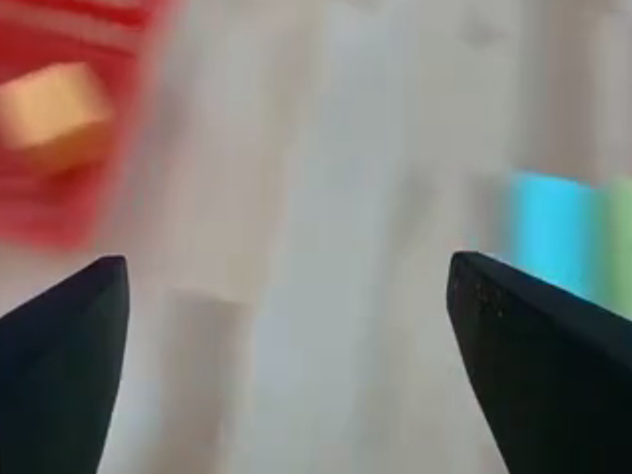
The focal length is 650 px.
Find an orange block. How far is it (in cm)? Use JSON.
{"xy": [48, 106], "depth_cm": 24.0}
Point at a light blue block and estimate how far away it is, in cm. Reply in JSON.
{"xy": [553, 202], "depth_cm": 24.9}
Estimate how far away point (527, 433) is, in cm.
8.3
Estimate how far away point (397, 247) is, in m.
0.26
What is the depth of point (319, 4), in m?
0.30
